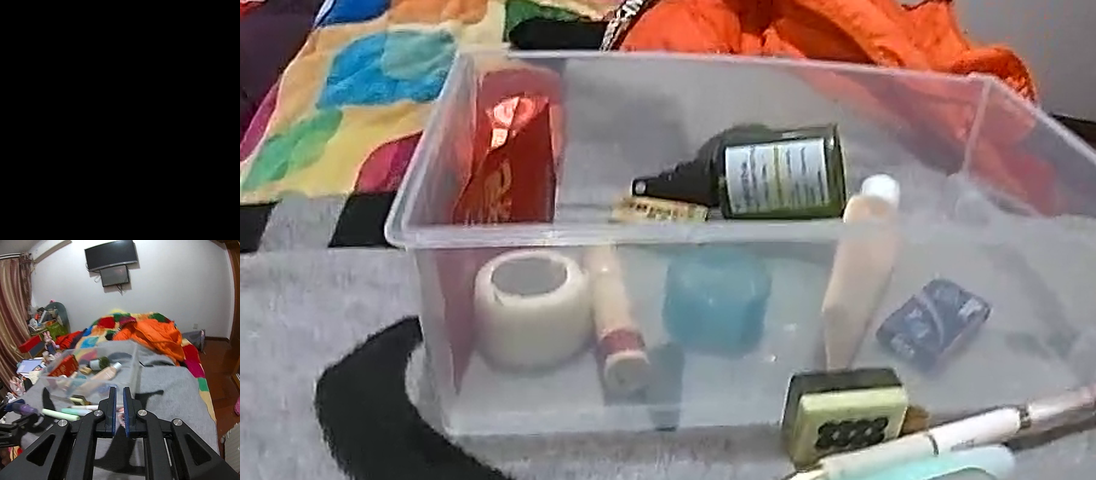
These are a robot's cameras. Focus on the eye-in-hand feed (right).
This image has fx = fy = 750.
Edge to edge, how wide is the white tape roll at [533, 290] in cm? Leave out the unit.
3.1
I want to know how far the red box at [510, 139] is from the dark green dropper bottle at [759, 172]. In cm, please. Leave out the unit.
10.4
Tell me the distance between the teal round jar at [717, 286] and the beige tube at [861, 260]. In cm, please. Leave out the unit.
4.0
